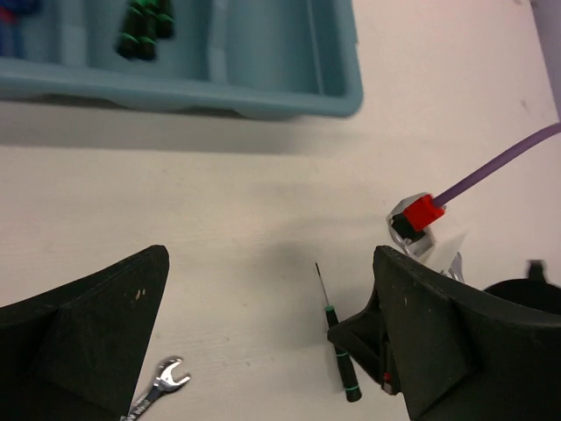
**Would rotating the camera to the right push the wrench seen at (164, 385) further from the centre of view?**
Yes.

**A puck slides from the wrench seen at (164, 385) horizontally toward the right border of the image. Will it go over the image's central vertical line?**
Yes.

